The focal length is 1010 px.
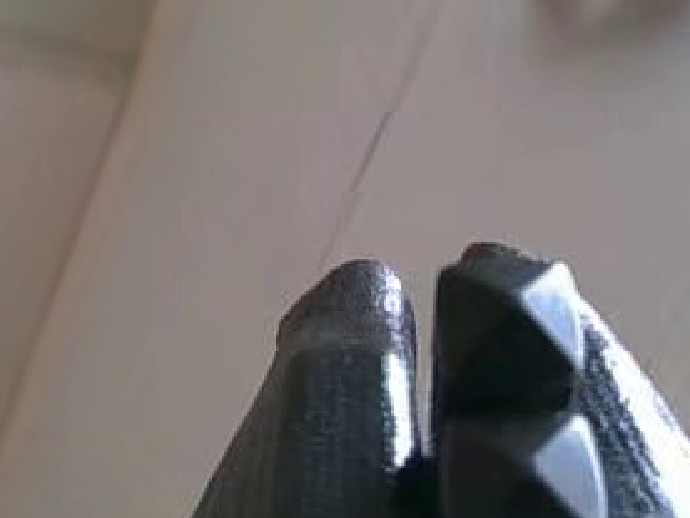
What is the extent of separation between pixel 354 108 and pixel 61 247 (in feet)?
1.09

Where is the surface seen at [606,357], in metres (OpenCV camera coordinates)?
(0.019, 0.007, 0.074)

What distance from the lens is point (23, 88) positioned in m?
0.71

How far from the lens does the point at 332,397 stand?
7.0 cm

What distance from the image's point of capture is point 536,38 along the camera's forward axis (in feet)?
1.61

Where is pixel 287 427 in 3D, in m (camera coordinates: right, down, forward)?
(-0.004, 0.011, 0.069)

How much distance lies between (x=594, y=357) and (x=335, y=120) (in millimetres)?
515

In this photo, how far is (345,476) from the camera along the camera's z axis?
0.07 meters

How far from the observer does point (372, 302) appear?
0.273 ft

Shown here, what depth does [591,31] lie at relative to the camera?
0.47 m

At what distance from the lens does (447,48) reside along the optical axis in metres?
0.53

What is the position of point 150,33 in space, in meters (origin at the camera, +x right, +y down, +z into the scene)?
(-0.140, -0.163, 0.724)

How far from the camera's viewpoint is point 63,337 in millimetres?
783

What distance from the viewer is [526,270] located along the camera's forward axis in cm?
6.9
